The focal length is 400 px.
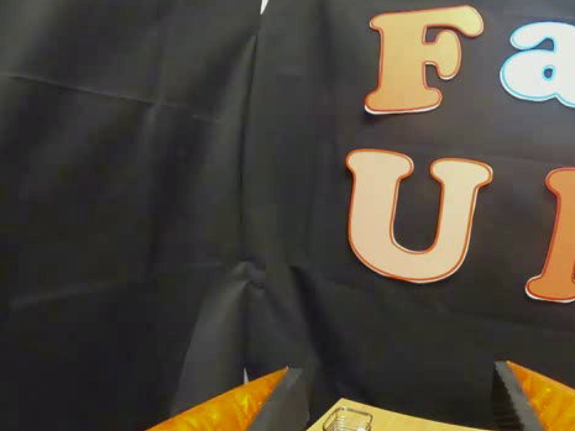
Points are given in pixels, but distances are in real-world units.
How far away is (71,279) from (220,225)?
431mm

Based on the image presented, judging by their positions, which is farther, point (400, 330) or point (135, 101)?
point (400, 330)

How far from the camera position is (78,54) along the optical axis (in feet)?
1.858

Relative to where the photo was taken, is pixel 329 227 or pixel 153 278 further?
pixel 329 227

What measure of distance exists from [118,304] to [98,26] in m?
0.572

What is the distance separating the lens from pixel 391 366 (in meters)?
0.893

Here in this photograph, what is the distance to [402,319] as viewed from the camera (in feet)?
2.855

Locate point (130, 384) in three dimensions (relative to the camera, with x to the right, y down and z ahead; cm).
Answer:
(-35.1, 39.2, 71.4)

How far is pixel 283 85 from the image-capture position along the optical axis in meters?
0.973

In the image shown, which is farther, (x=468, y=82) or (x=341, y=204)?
(x=341, y=204)

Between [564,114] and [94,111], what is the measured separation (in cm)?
91.9

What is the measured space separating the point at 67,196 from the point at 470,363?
0.905 metres

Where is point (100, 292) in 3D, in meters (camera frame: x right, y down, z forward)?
(-0.357, 0.161, 0.672)

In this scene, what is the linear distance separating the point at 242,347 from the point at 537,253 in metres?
0.760

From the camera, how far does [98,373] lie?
65.2 cm

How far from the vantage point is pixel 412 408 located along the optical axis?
0.869 metres

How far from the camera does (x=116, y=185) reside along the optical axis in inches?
27.39

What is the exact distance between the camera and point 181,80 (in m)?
0.795

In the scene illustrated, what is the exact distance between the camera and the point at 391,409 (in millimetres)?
904

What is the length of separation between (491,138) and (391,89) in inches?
10.59

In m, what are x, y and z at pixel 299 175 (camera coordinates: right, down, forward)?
(0.030, -0.113, 0.997)
